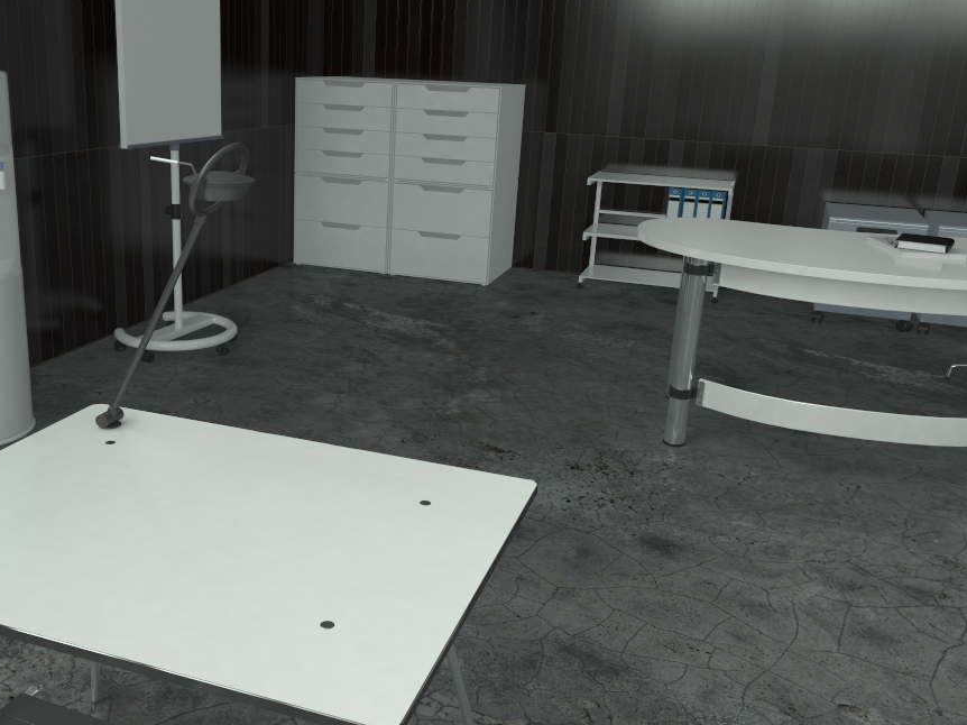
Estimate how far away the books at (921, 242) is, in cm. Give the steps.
Edge pixels: (896, 240), (953, 246)
Real size ≈ 19.5 cm
Apparent size = √((953 − 896)² + (246 − 240)²) = 57 px
Focal length ≈ 990 px
Distance from the camera = focal length × real size ÷ apparent size = 990 × 19.5 ÷ 57 = 338.7 cm
